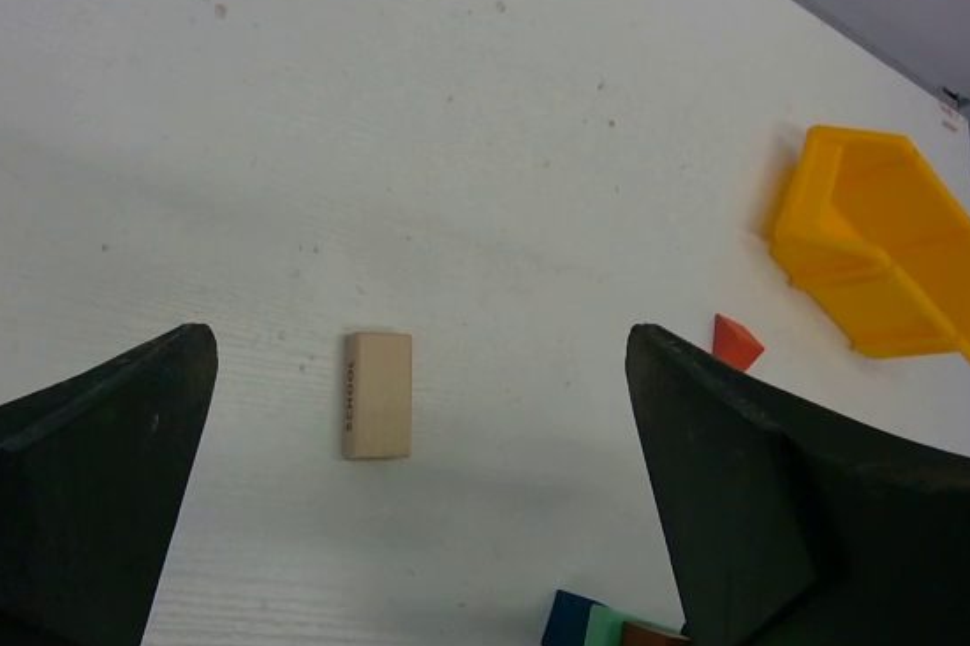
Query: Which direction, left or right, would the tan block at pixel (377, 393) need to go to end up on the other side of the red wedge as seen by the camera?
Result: right
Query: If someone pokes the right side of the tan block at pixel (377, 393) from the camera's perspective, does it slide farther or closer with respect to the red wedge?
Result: farther
